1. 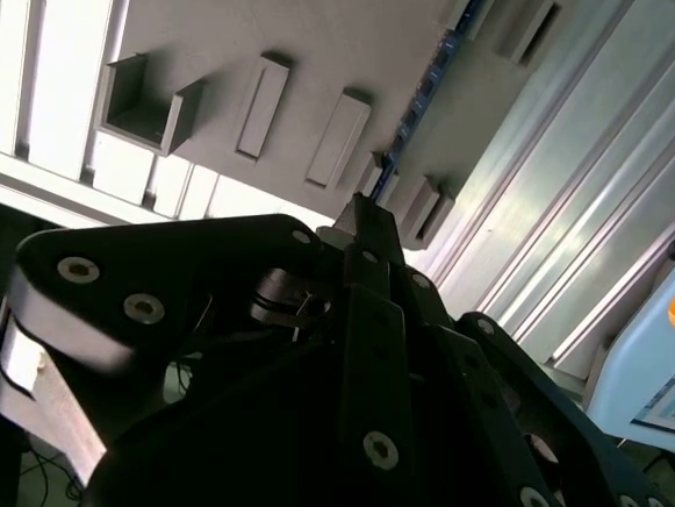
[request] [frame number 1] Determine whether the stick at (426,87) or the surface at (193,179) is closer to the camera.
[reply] stick at (426,87)
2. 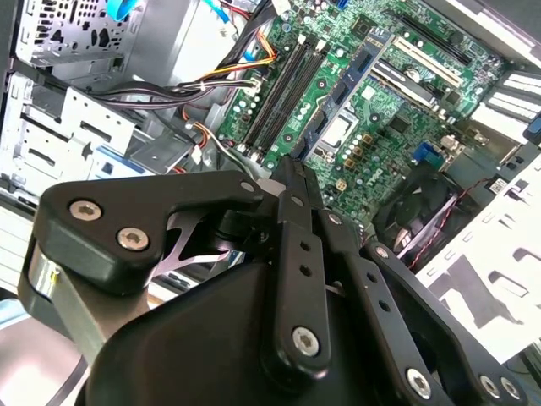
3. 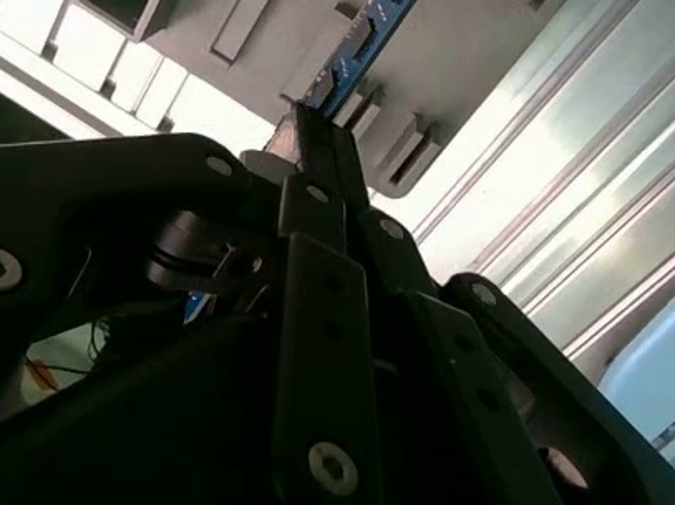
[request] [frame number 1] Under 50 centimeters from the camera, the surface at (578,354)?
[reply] yes
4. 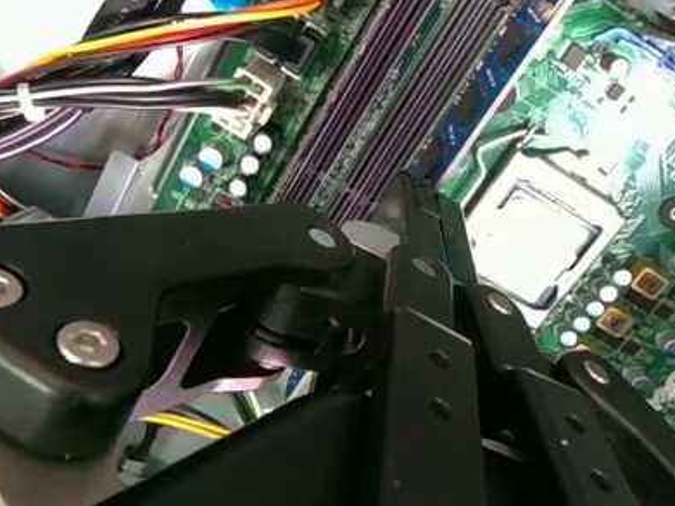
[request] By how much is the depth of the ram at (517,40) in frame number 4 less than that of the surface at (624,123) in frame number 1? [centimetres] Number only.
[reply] 5.8
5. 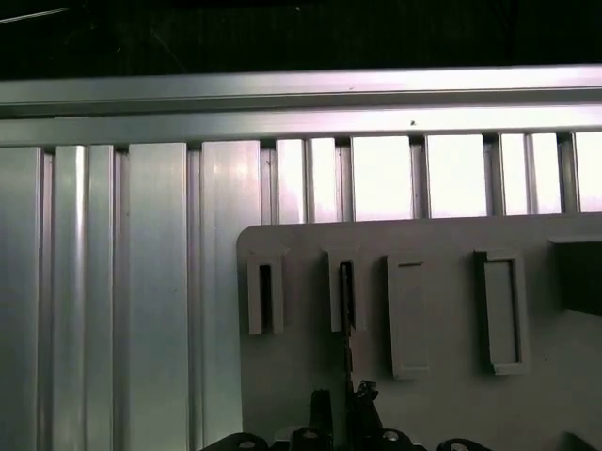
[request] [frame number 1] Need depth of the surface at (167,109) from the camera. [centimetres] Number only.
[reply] 25.8
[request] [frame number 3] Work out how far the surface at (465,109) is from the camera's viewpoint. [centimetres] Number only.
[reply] 34.3
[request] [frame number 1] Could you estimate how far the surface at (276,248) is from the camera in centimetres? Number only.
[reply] 10.4
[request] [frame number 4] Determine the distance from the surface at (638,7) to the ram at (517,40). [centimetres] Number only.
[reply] 3.7
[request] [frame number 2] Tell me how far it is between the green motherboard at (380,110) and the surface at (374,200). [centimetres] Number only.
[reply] 11.7
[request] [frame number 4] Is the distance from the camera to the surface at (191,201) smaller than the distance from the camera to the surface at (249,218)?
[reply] no
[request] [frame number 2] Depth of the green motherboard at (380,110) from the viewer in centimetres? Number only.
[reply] 39.4
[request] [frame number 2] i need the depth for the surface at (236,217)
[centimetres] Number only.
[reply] 10.8
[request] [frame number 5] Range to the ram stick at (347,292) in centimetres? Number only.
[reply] 16.9
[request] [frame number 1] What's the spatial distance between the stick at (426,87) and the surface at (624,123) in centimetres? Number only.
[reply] 12.4
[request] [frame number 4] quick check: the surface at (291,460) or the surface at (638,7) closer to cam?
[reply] surface at (291,460)
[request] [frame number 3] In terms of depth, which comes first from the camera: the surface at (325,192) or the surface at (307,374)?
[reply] surface at (307,374)
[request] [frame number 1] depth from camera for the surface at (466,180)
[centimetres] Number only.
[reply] 27.9
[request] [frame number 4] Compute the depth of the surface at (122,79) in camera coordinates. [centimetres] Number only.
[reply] 17.9
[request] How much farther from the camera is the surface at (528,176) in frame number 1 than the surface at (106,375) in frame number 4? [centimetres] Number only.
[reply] 21.1
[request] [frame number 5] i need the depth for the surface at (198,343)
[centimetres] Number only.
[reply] 19.0
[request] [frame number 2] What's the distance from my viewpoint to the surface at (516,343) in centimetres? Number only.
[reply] 54.3
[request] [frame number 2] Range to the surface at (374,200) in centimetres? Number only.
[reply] 44.4
